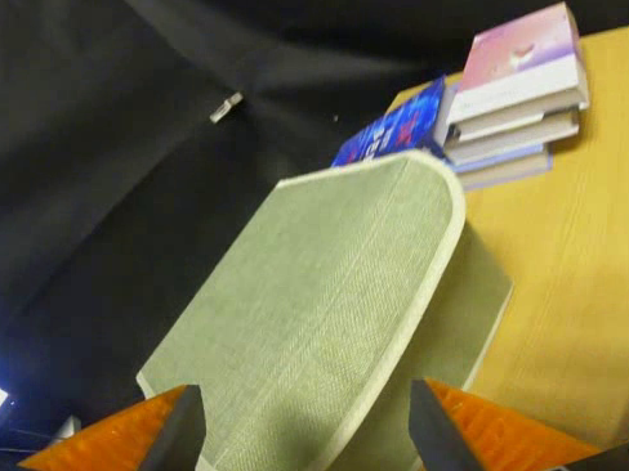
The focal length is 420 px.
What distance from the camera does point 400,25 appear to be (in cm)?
71.2

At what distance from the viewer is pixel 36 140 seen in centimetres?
81.4

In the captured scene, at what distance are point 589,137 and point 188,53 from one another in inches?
37.72

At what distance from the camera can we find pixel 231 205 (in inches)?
40.82

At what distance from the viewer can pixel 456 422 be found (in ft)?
0.373

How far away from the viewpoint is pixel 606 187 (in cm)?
34.0

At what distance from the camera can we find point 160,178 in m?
0.957

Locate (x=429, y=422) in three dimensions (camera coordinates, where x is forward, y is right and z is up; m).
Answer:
(0.124, 0.038, -0.072)

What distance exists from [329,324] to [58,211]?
856mm

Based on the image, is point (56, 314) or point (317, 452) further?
point (56, 314)

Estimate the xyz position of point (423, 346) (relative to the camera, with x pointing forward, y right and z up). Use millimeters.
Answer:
(277, 75, -89)

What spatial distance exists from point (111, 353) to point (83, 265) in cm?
24.1

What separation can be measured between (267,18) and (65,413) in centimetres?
115.6

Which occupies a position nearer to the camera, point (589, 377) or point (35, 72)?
point (589, 377)

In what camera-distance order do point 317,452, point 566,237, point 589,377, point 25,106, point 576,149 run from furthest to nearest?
1. point 25,106
2. point 576,149
3. point 566,237
4. point 589,377
5. point 317,452

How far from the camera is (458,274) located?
0.970 ft

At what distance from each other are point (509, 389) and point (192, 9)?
110.1 centimetres

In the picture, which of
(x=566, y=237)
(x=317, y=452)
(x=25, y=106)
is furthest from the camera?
(x=25, y=106)

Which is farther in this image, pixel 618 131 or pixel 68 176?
pixel 68 176

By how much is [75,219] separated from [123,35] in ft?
1.875

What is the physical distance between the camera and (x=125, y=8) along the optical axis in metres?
0.920

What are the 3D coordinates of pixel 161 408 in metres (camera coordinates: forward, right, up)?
(0.125, -0.051, -0.067)

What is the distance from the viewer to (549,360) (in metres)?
0.278
